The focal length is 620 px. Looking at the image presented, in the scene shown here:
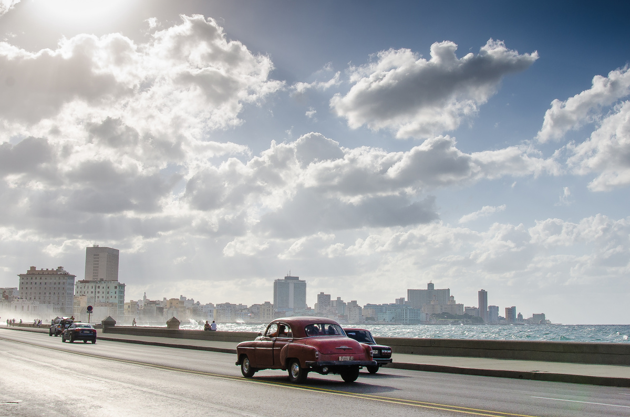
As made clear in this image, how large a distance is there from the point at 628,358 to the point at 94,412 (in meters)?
17.2

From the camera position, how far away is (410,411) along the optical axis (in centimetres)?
1106

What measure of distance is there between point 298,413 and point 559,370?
11.1 metres

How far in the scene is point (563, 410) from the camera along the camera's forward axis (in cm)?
1121

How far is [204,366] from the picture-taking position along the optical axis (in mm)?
22154

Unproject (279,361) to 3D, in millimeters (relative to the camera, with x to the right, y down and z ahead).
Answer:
(-944, 4080, 16759)

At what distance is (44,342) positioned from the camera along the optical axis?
151 feet

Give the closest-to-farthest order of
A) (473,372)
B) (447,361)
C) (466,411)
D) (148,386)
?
1. (466,411)
2. (148,386)
3. (473,372)
4. (447,361)

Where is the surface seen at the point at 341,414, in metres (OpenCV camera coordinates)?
(0.47, 3.52, 10.73)

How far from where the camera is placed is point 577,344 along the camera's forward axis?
72.0ft

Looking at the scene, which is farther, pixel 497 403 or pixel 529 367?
pixel 529 367

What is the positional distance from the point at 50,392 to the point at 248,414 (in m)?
5.98

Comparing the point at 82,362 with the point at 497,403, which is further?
the point at 82,362

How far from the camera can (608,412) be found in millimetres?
11108

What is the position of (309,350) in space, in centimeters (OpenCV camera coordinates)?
(-12, 358, 1575)

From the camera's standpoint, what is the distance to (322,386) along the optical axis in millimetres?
15392

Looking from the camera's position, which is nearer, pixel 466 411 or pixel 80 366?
pixel 466 411

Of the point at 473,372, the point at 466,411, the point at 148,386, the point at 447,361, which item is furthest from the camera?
the point at 447,361

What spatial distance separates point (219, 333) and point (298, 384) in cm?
2747

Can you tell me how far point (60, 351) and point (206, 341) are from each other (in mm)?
11570

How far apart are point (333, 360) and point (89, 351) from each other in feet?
71.8

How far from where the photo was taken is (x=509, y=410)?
11161mm

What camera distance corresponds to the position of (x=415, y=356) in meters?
26.6
